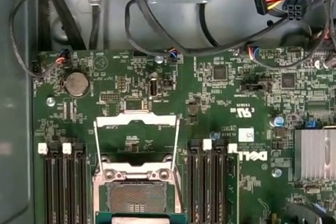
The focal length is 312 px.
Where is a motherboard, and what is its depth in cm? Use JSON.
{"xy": [242, 108], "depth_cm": 26.8}
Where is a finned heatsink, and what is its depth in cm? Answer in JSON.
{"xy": [323, 154], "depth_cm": 25.6}
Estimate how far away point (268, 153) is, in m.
0.27
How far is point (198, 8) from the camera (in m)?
0.28
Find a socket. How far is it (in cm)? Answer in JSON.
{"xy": [137, 197], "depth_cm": 26.8}
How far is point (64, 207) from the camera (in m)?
0.28
